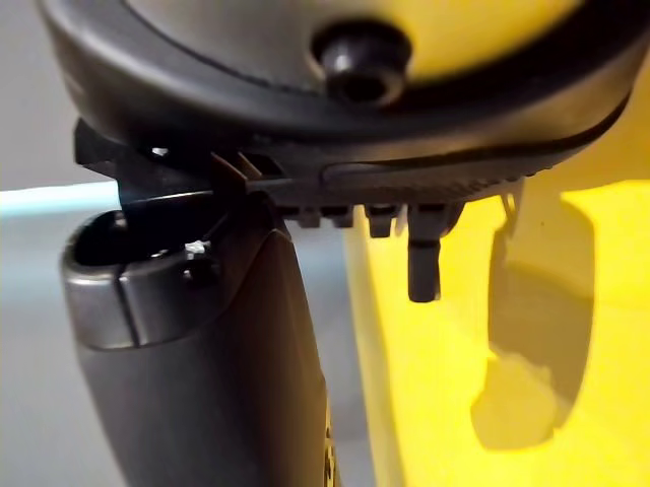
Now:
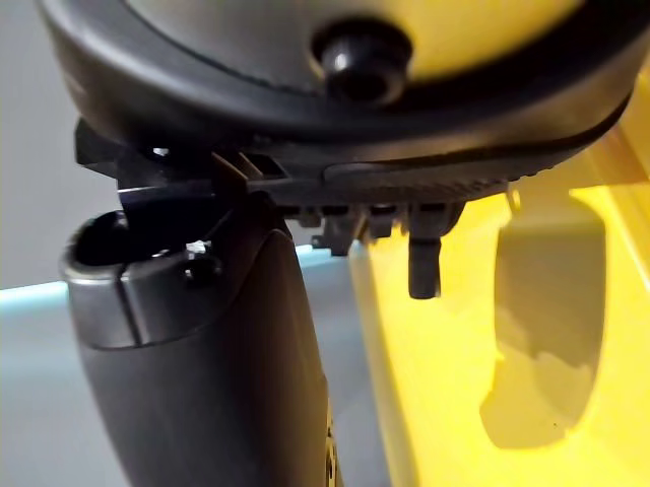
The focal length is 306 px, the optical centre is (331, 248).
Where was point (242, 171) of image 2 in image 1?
on the gripper
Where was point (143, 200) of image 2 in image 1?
on the gripper
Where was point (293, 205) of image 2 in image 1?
on the gripper
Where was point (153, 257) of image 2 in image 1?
on the gripper
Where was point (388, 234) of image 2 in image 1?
on the gripper
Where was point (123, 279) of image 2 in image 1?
on the gripper
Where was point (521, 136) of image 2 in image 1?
on the gripper
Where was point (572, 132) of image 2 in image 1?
on the gripper
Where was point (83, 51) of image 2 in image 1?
on the gripper
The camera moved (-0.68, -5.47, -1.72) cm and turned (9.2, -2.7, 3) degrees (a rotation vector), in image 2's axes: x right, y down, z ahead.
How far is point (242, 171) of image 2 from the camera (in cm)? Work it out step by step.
Match in image 1: it moves with the camera, so can't triangulate
Estimated depth ≈ 6.7 cm
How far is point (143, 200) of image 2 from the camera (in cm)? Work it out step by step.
Match in image 1: it moves with the camera, so can't triangulate
Estimated depth ≈ 6.3 cm
